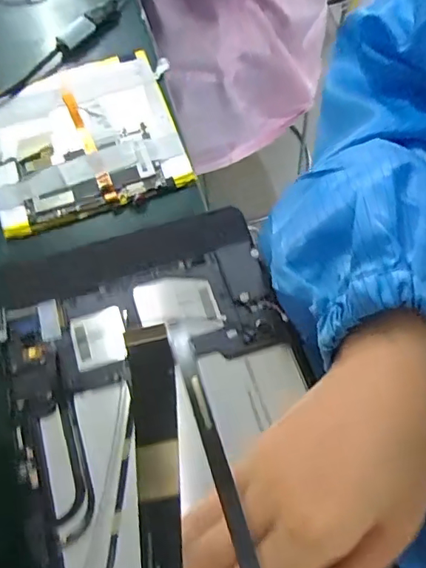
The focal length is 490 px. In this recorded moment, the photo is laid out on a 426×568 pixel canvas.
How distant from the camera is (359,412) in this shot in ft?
0.587

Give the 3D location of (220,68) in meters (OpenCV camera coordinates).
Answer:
(0.012, -0.297, 0.755)

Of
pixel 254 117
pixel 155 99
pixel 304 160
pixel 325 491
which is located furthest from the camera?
pixel 304 160

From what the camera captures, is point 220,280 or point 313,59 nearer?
point 220,280

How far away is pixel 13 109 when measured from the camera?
377mm

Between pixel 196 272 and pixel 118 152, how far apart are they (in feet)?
0.386

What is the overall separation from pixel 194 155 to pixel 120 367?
64.6 centimetres

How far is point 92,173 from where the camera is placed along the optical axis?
34.0 cm

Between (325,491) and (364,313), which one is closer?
(325,491)

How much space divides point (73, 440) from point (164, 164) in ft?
0.637

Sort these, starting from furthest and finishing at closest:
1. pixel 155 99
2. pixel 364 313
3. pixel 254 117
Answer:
pixel 254 117, pixel 155 99, pixel 364 313

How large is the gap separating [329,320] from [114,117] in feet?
0.754

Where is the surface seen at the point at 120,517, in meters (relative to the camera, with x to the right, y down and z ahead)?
(-0.042, 0.106, 0.209)

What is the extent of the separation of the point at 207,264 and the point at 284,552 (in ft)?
0.538

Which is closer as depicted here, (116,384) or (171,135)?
(116,384)

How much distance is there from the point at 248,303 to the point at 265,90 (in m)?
0.712

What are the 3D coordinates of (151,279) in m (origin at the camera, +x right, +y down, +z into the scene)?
(-0.035, -0.001, 0.283)

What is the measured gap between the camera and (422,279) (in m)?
0.198

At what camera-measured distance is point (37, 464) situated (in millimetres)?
224

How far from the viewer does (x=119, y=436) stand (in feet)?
0.759

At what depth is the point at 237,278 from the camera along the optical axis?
276 mm

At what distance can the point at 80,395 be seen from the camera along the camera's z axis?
9.65 inches

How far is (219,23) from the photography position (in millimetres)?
744
